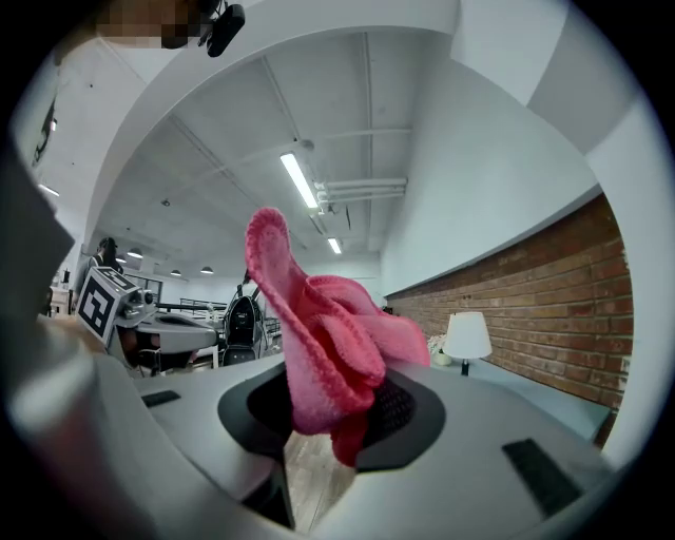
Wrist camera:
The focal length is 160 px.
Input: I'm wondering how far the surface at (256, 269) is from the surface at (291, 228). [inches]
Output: 174.8 inches
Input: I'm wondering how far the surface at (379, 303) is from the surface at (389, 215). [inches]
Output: 106.1 inches
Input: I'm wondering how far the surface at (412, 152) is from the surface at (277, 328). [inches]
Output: 211.1 inches
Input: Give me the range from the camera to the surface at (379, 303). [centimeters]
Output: 471.9 centimeters
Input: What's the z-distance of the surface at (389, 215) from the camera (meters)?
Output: 3.150 meters
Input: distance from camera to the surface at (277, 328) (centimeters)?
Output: 471.6 centimeters
